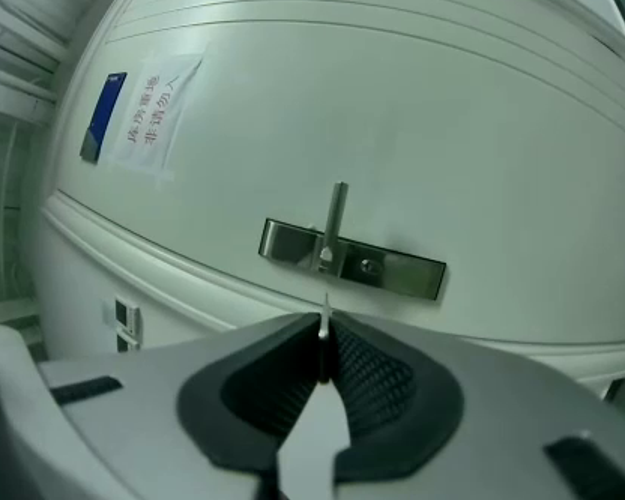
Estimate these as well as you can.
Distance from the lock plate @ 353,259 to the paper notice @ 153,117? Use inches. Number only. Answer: 22.3
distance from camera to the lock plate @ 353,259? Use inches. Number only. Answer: 15.1
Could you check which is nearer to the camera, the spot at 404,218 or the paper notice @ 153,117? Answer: spot at 404,218
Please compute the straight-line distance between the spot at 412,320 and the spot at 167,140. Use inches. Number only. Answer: 25.0
